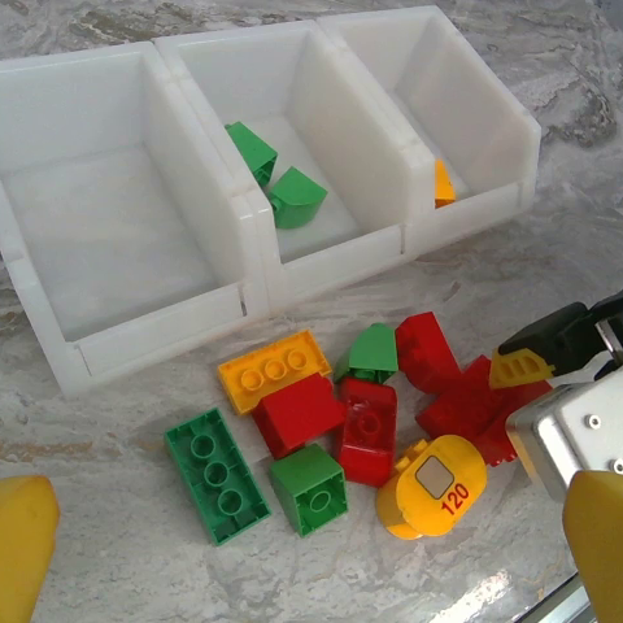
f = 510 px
> Based on real dimensions, which is larger, the square green brick at (310, 488) or the containers at (257, 248)?
the containers
> As seen in the frame, should the containers at (257, 248) be carried up or down to reach the orange-yellow brick at (271, 370)?
down
> Say whether the orange-yellow brick at (271, 370) appears up or down from the long green brick at (218, 474) in the image.
up
> I need the image direction: is the containers at (257, 248) up or down from the square green brick at (310, 488) in this shot?
up
